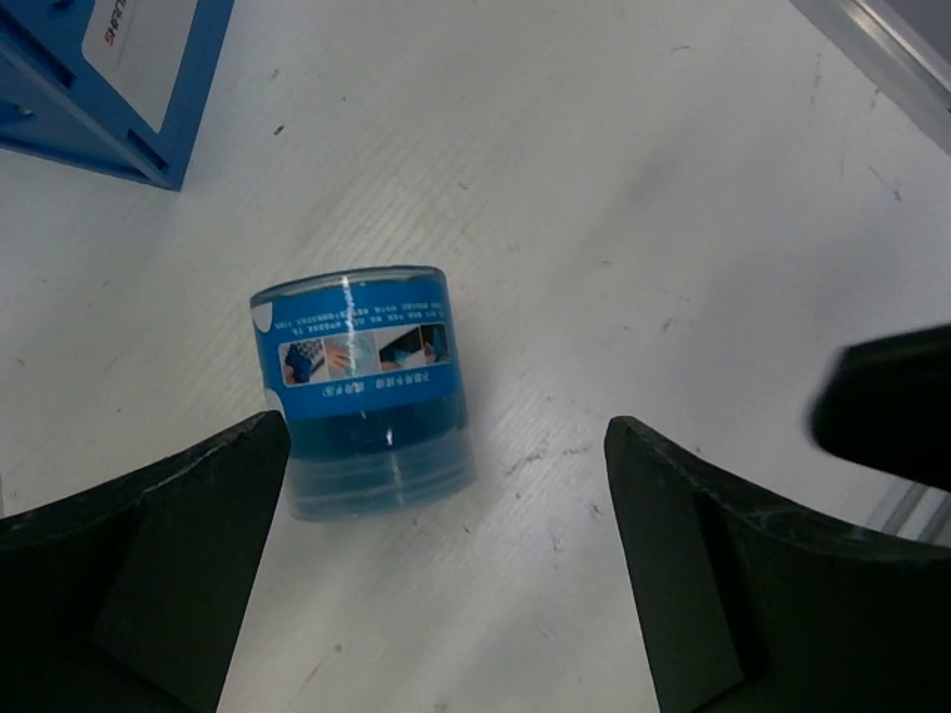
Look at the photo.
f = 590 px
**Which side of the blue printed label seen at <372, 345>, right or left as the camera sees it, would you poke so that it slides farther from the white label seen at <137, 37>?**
left

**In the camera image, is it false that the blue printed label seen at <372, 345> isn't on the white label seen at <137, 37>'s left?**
no

